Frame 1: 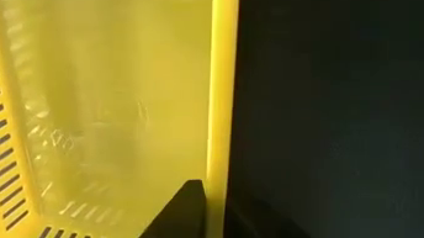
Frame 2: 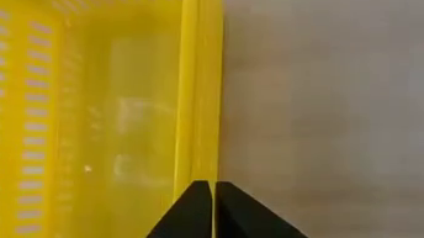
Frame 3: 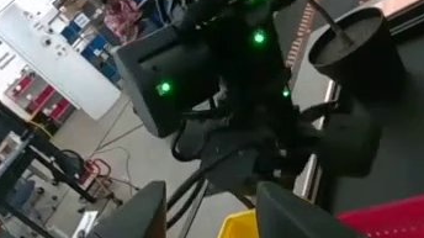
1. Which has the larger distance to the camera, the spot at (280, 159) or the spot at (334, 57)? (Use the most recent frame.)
the spot at (334, 57)
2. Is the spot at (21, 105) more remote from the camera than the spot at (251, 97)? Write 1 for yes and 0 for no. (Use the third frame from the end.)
1
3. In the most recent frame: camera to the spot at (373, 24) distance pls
23 inches
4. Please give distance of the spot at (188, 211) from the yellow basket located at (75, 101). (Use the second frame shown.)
6 inches
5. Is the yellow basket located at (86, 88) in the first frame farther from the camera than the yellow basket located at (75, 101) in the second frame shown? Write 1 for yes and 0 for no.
0
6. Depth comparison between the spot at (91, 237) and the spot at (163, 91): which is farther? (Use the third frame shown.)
the spot at (163, 91)
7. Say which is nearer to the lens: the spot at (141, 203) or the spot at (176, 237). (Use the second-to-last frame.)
the spot at (176, 237)
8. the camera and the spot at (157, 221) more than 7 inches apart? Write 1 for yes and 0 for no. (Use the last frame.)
0
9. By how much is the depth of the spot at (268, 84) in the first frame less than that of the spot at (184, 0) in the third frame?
6 inches
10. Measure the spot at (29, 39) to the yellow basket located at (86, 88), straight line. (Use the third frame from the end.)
1 inch
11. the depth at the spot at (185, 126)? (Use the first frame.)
6 inches
